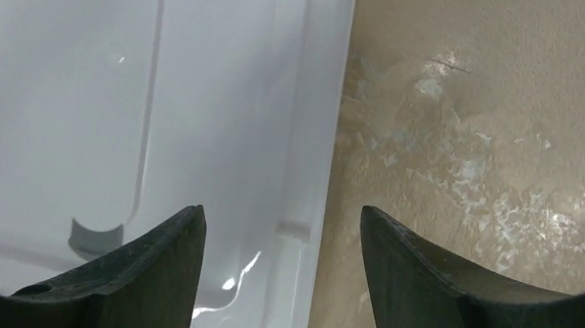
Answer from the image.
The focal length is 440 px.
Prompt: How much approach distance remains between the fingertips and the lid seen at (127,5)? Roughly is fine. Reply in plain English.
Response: Around 10 centimeters to go.

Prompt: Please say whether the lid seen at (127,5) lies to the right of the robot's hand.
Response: No.

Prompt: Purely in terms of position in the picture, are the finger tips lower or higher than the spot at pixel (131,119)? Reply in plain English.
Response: The finger tips are lower in the picture.

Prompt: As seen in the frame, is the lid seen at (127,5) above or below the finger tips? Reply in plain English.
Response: In the frame, the lid seen at (127,5) is above the finger tips.

